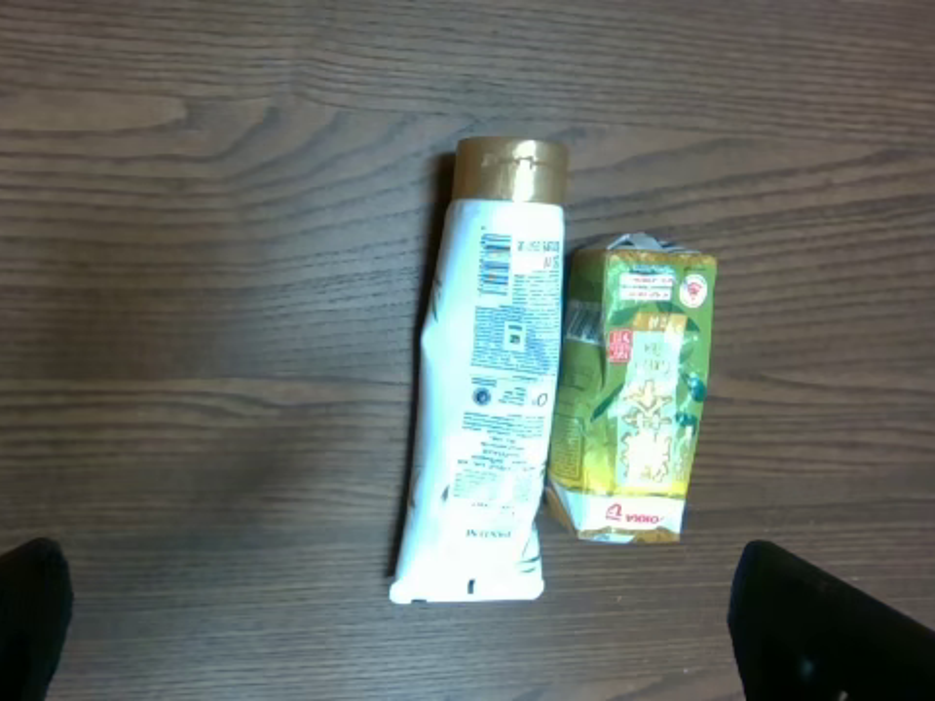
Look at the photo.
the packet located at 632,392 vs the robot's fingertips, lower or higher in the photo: higher
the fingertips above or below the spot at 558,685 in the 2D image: above
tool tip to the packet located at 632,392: 19.4 centimeters
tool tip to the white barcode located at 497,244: 18.6 centimeters
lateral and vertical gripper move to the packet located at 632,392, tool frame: right by 10.0 centimeters, down by 5.7 centimeters
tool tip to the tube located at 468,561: 20.4 centimeters
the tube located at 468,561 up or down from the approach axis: down
